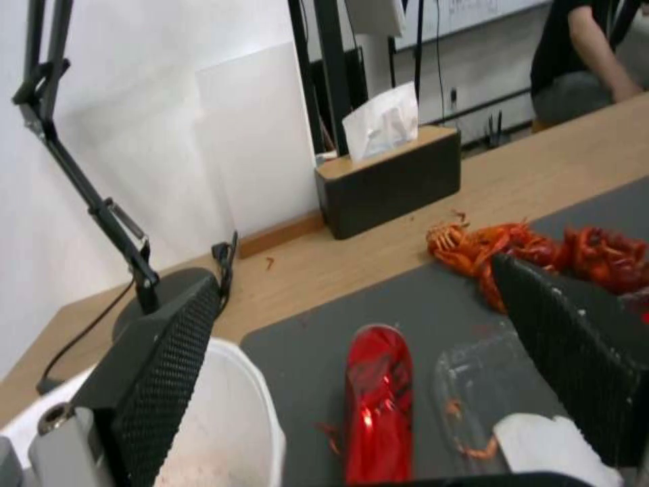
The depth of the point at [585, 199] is 44.2 centimetres.
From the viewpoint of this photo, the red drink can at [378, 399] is 23.1 centimetres away.
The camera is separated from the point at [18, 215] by 50.9 centimetres.
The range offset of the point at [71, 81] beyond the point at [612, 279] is 17.3 centimetres.
